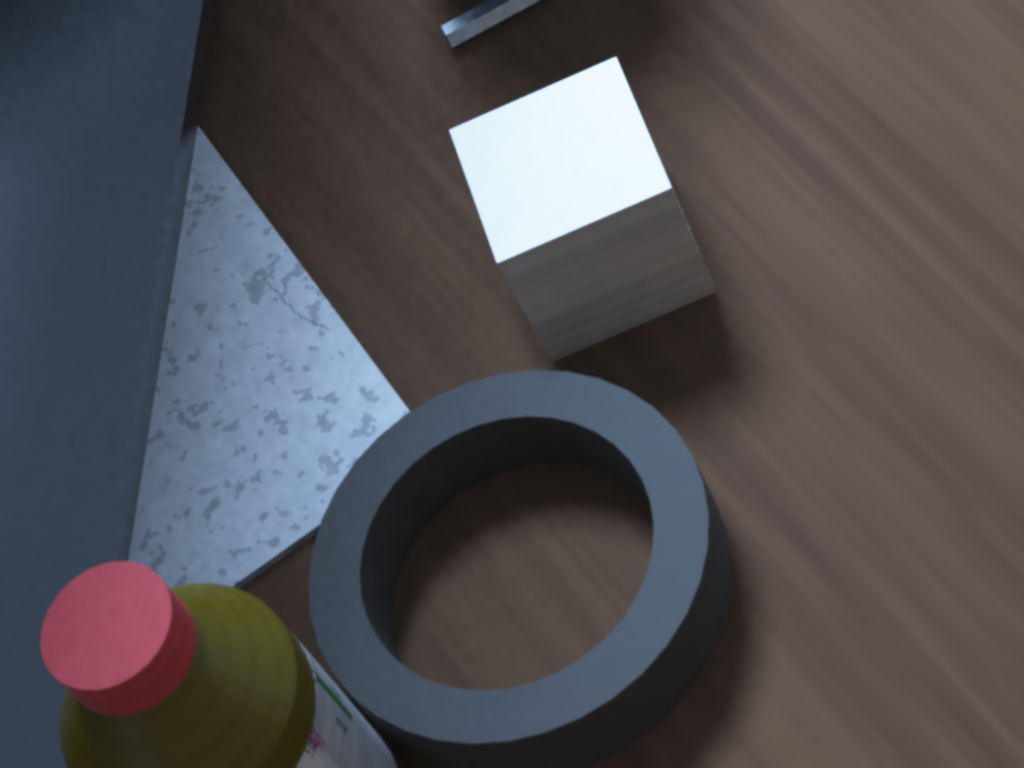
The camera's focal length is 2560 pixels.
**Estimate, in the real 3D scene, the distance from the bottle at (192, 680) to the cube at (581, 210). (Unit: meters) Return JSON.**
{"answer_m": 0.173}

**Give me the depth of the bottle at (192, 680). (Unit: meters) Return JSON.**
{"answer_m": 0.542}

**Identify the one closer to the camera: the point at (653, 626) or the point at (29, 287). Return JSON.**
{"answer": "point at (653, 626)"}

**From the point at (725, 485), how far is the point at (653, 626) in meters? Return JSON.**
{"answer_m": 0.057}

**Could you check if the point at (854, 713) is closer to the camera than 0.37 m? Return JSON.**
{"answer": false}

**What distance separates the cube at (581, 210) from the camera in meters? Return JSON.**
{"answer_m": 0.649}

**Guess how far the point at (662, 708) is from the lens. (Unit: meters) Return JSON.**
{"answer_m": 0.617}

